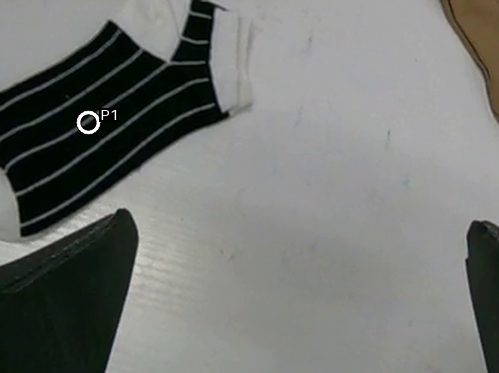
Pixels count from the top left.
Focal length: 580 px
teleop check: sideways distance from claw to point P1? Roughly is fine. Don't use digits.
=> Left: one hundred thirty-three millimetres
